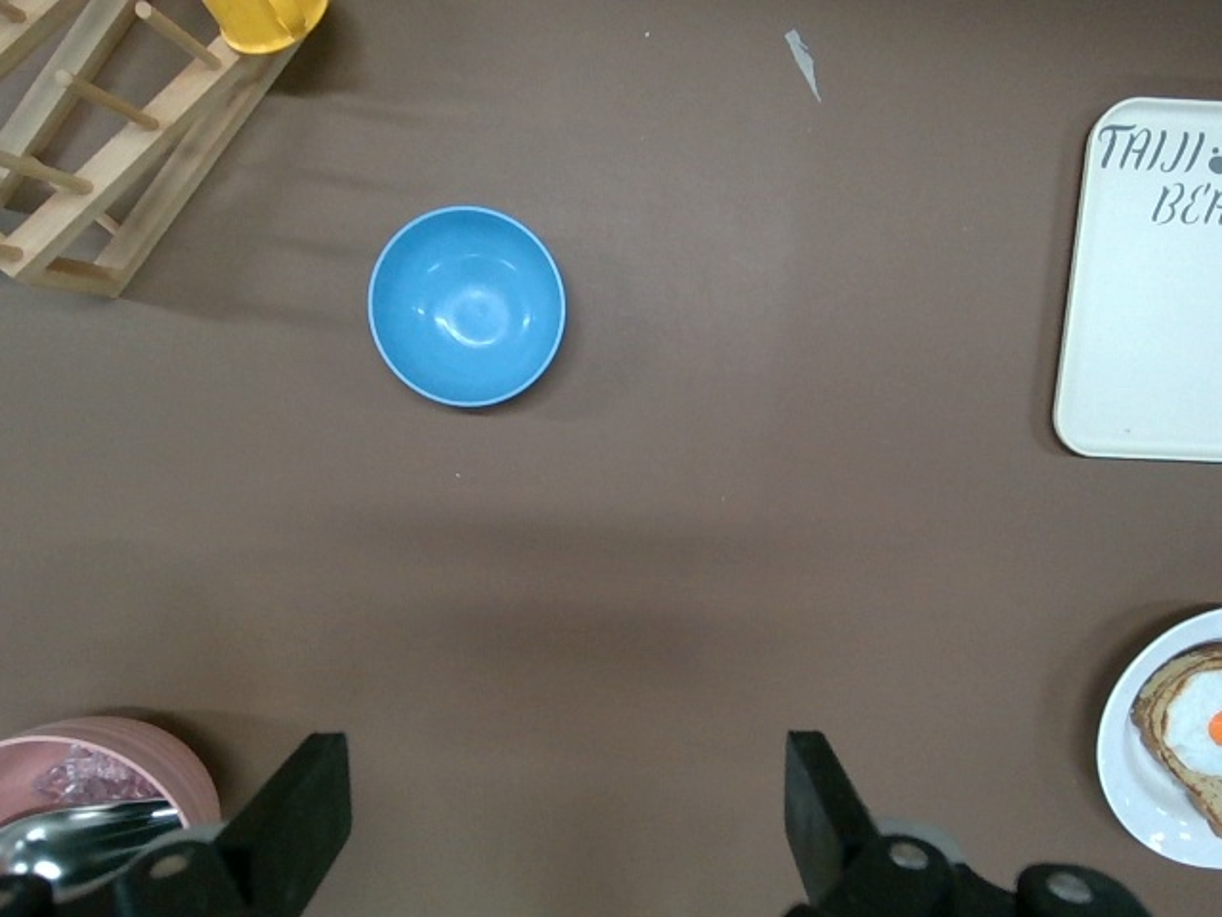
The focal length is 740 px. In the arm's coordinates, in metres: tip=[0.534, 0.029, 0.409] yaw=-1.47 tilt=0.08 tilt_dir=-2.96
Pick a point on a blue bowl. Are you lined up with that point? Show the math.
Blue bowl: at (464, 285)
Going straight down, the gripper lands at: (600, 456)
Gap right in the picture ≈ -0.096 m
Gap up in the picture ≈ 0.129 m
Picture right, in the arm's axes = (cos(yaw), sin(yaw)) = (cos(-1.47), sin(-1.47)) = (0.101, -0.995)
Picture up, in the arm's axes = (-sin(yaw), cos(yaw)) = (0.995, 0.101)
Move = gap right × picture right + gap up × picture up = -0.096 × (0.101, -0.995) + 0.129 × (0.995, 0.101) = (0.119, 0.109) m
Target = tip + move = (0.534, 0.029) + (0.119, 0.109) = (0.653, 0.138) m
Distance to move = √(0.119² + 0.109²) = 0.161 m
Lined up (within 0.02 m)? 0.161 ≥ 0.02, so no
